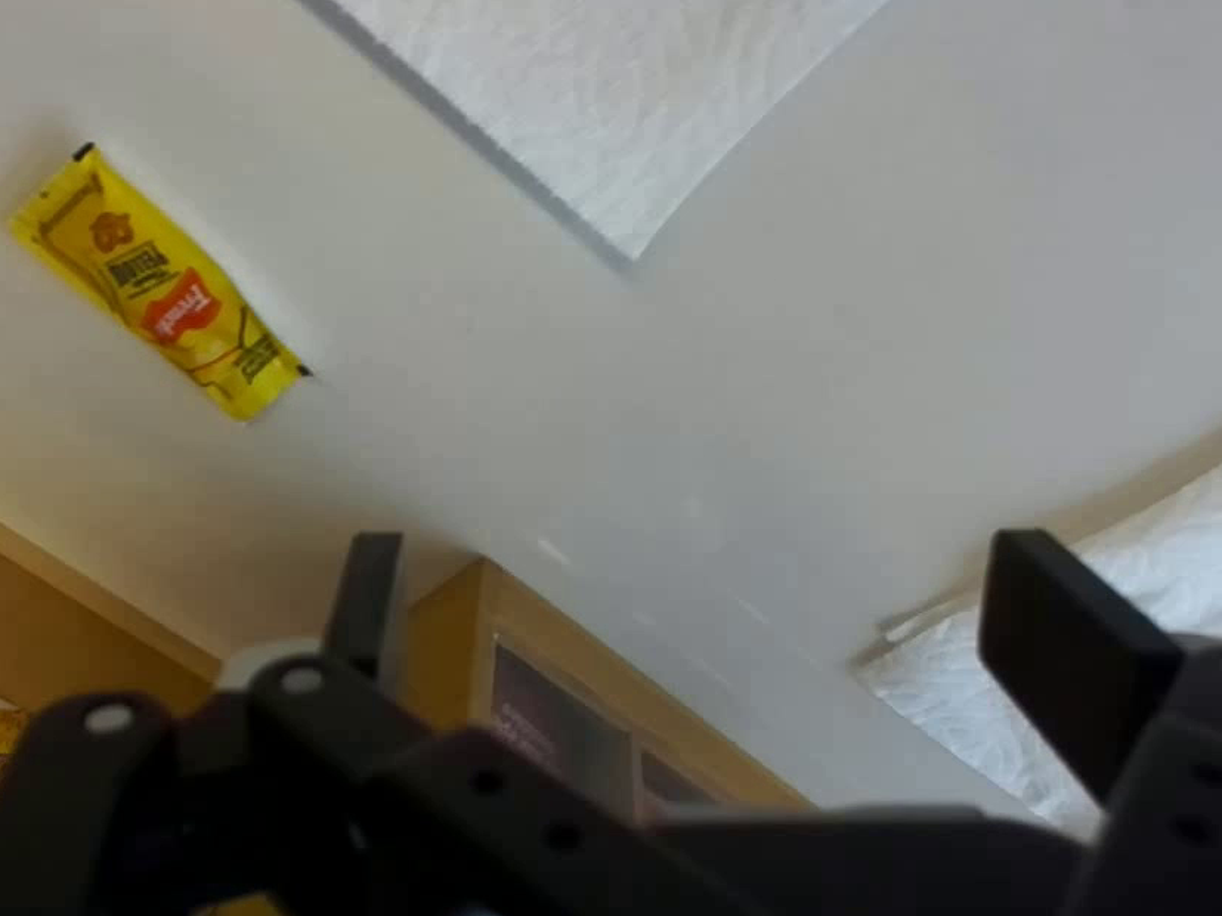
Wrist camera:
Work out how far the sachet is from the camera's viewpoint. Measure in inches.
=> 10.8 inches.
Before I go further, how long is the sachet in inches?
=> 3.1 inches.
